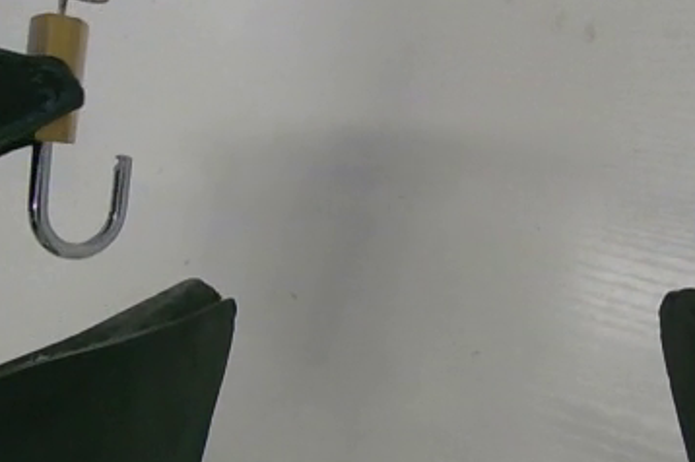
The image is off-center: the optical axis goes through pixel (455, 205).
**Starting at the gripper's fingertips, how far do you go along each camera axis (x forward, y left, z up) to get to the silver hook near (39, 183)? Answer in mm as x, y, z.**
(107, 138, 26)

